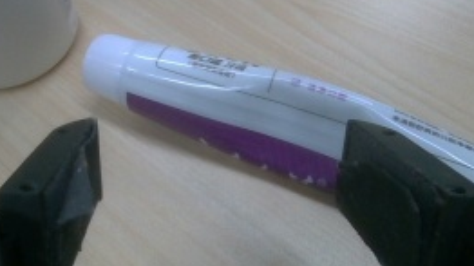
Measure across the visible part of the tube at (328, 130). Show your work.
Actual size ≈ 3.6 cm
Endpoints: (311, 183), (342, 88)
Size in pixels = √((342 - 311)² + (183 - 88)²) = 100 px
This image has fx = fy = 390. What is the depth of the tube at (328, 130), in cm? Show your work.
Depth = focal length · actual size / size in pixels = 390 · 3.6 / 100 = 14.0 cm
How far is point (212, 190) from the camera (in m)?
0.155
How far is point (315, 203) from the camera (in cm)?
15.0
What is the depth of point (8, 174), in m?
0.166
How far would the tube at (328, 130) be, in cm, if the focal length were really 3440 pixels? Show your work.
Depth = focal length · actual size / size in pixels = 3440 · 3.6 / 100 = 123.8 cm
